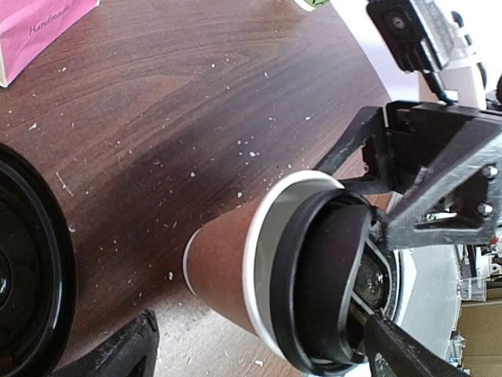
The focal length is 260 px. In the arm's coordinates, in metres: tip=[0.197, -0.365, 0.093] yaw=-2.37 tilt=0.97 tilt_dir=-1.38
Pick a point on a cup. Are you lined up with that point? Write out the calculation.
Cup: at (229, 254)
Spot straight below the gripper: (261, 331)
Gap right in the image ≈ -0.009 m
Gap up in the image ≈ 0.031 m
Image right, in the arm's axes = (cos(yaw), sin(yaw)) = (cos(-2.37), sin(-2.37)) = (-0.717, -0.697)
Image up, in the arm's axes = (-sin(yaw), cos(yaw)) = (0.697, -0.717)
Move = gap right × image right + gap up × image up = -0.009 × (-0.717, -0.697) + 0.031 × (0.697, -0.717) = (0.028, -0.016) m
Goal = tip + move = (0.197, -0.365) + (0.028, -0.016) = (0.225, -0.381) m
Distance to move = √(0.028² + (-0.016)²) = 0.032 m
Lined up (within 0.02 m)? 0.032 ≥ 0.02, so no
